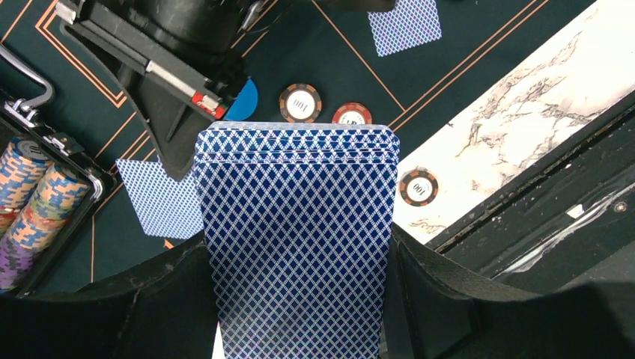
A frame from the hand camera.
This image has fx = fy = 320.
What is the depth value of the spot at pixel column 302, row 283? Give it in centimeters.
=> Roughly 11.6cm.
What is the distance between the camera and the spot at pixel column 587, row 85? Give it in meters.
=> Roughly 0.319m.
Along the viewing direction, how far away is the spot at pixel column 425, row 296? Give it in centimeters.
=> Roughly 7.7cm.
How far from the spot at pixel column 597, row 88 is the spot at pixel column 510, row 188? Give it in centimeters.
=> Roughly 12.6cm.
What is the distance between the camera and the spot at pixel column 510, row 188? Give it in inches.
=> Roughly 13.9in.
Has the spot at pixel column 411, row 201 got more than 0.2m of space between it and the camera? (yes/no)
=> Yes.
